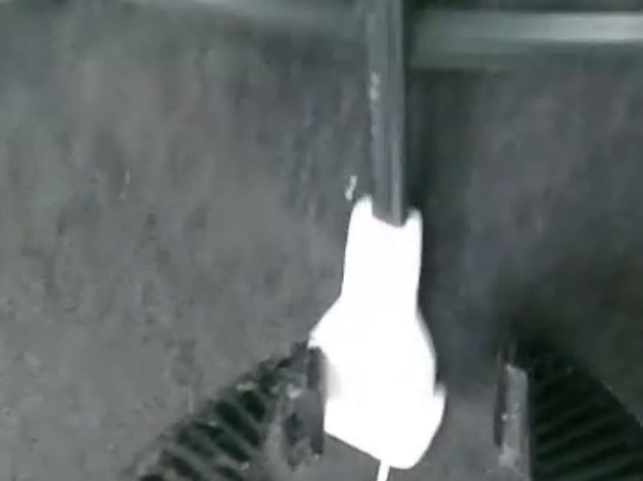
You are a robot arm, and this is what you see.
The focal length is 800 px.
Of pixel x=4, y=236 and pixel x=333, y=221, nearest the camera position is pixel x=333, y=221.
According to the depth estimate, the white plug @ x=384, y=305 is 11.2 cm from the camera.
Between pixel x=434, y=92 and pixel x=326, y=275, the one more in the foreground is pixel x=434, y=92.
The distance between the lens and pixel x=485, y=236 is 10.7 cm.
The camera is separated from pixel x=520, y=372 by 11.0 cm.
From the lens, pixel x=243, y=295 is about 12.7 cm away.
